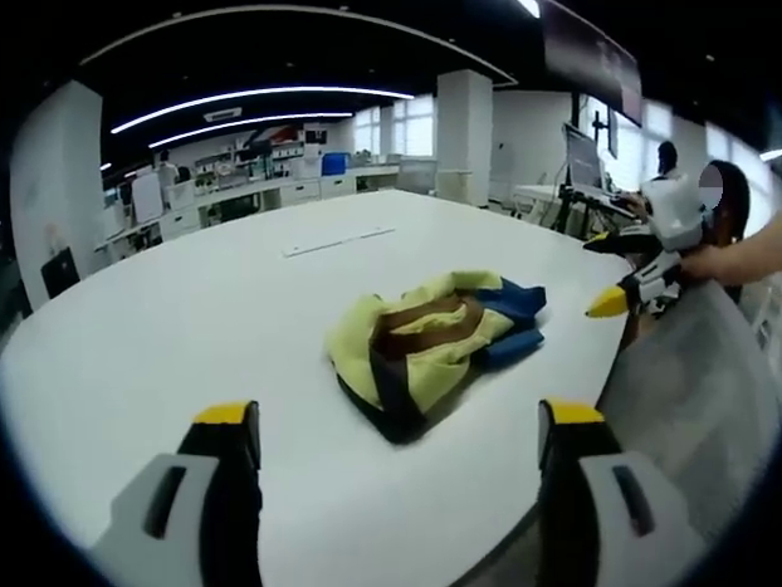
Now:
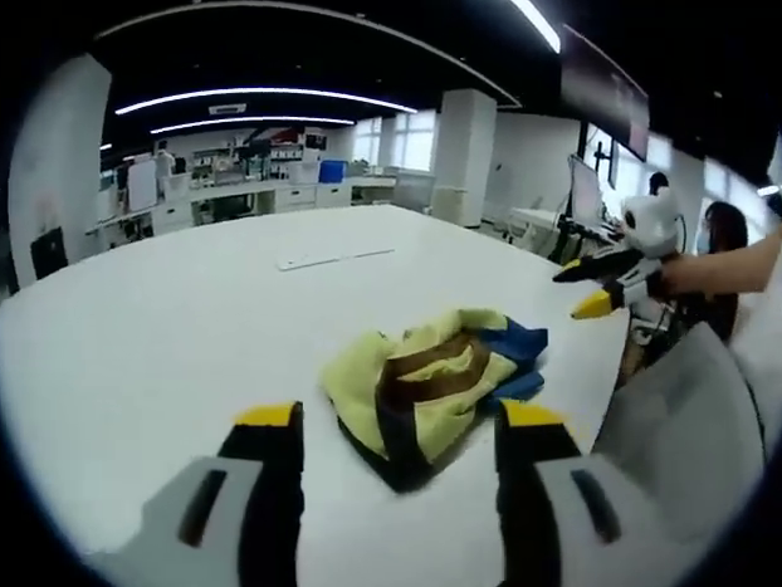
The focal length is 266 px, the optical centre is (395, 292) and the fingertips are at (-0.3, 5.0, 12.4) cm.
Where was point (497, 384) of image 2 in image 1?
[492, 338]
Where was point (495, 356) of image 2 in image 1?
[490, 312]
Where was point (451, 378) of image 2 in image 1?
[443, 331]
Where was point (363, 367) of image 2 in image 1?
[360, 326]
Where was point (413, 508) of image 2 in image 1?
[409, 459]
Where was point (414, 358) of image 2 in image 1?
[406, 314]
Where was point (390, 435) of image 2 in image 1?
[383, 386]
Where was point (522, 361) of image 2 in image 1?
[519, 318]
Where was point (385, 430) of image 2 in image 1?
[379, 381]
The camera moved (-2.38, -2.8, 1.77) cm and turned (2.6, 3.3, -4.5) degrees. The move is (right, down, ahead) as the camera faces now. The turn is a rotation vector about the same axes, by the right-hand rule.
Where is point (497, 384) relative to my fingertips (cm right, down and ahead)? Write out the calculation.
Same point in image 1: (492, 338)
Lens distortion: too large to triangulate
Depth by eye ≈ 25.8 cm
Right of the camera ≈ 10.9 cm
Down from the camera ≈ 9.8 cm
From the fingertips = (right, down, depth) - fingertips = (10.9, 9.8, 25.8) - (-0.3, 5.0, 12.4) = (11.2, 4.8, 13.4) cm
Between the fingers? no
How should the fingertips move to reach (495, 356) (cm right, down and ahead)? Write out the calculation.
Same point in image 1: (490, 312)
Lens distortion: too large to triangulate
Depth by eye ≈ 27.6 cm
Right of the camera ≈ 11.2 cm
Down from the camera ≈ 7.1 cm
From the fingertips = (right, down, depth) - fingertips = (11.2, 7.1, 27.6) - (-0.3, 5.0, 12.4) = (11.5, 2.1, 15.2) cm
Between the fingers? no
